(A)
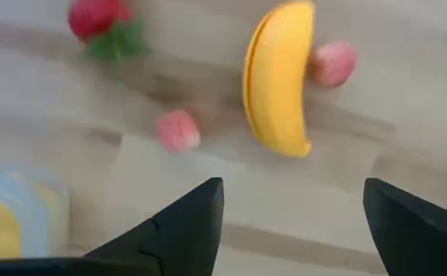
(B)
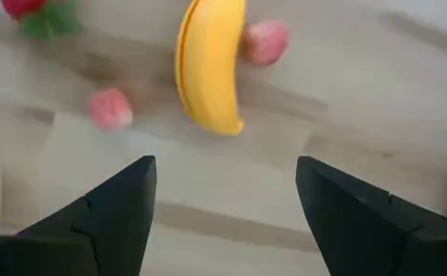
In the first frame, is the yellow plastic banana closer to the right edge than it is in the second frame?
yes

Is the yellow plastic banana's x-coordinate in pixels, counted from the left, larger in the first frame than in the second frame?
yes

